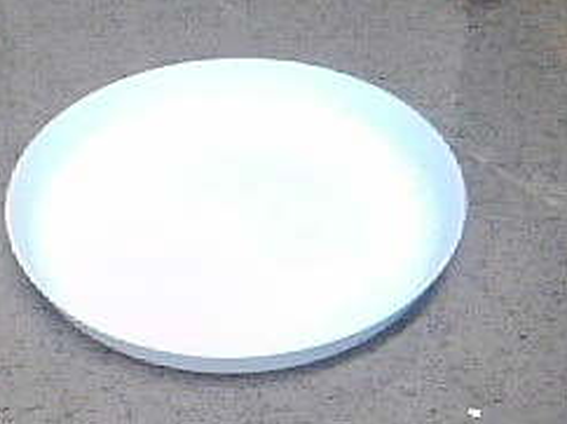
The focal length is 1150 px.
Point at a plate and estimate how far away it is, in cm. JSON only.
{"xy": [216, 214], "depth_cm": 47.8}
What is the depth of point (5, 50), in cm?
57.7
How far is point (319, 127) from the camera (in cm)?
50.6
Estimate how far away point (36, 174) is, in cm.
48.4
